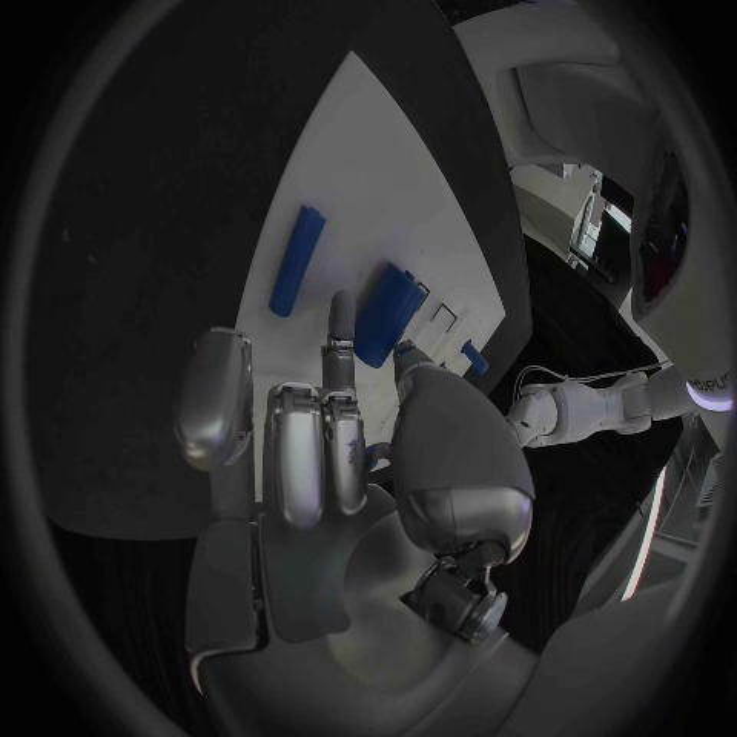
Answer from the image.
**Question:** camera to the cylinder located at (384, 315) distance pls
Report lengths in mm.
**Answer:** 141

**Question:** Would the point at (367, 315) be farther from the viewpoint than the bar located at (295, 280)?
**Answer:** yep

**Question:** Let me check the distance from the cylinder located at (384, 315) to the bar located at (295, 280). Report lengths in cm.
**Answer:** 6

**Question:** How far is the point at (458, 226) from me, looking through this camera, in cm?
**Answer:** 16

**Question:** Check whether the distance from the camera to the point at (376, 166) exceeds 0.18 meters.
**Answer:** nope

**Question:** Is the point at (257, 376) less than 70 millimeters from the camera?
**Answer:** nope

